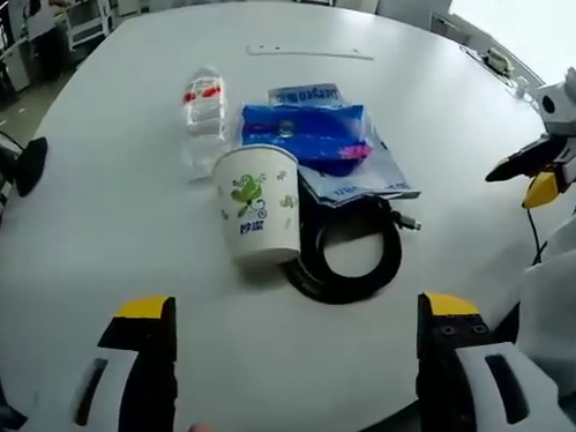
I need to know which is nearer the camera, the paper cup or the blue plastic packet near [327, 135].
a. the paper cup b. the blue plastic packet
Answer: a.
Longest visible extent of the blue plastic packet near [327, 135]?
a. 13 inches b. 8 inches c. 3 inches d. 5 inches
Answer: d.
